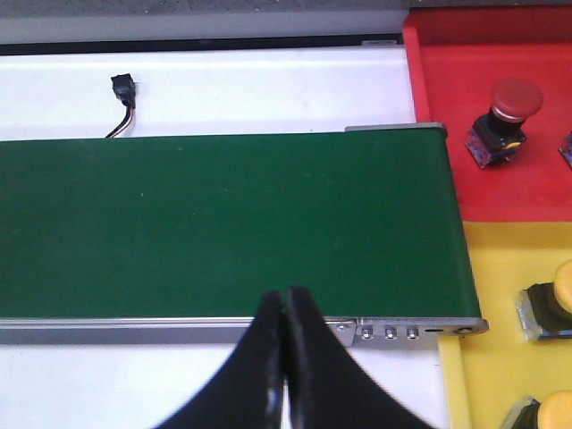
[request] which way does the small black connector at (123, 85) need to move to get to the yellow-capped button at (563, 281)? left or right?
[reply] right
[request] Tell me whether the yellow-capped button at (563, 281) needs to go down or up in the image to reach the small black connector.
[reply] up
[request] I'm trying to figure out the layout here. Is the yellow tray at (515, 256) on the left or the right of the small black connector in the photo?
[reply] right
[request] depth check: moving the small black connector to the yellow-capped button at (563, 281), does it go closer to the camera or farther from it?
[reply] closer
[request] From the camera's view, compared with the red button at (517, 97), is the small black connector right or left?
[reply] left
[request] In the image, is the red button at (517, 97) down or up with respect to the yellow-capped button at (563, 281)?
[reply] up
[request] In the image, is the small black connector up or down from the yellow tray at (515, 256)?
[reply] up
